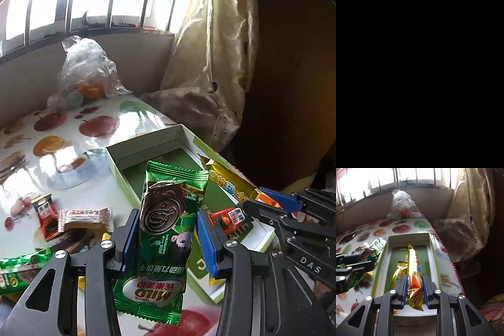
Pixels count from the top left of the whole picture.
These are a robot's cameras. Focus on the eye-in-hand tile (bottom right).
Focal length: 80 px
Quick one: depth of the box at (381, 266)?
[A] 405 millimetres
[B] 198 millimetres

B

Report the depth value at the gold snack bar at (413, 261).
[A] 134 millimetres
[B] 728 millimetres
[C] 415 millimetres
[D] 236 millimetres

A

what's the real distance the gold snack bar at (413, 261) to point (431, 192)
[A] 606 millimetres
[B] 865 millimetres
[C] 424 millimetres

A

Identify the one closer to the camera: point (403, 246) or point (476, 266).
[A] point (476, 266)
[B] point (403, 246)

B

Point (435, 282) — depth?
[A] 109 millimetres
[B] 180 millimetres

B

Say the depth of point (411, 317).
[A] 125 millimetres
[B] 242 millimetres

A

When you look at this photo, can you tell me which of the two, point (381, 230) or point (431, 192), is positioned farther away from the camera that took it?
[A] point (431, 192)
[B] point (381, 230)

A

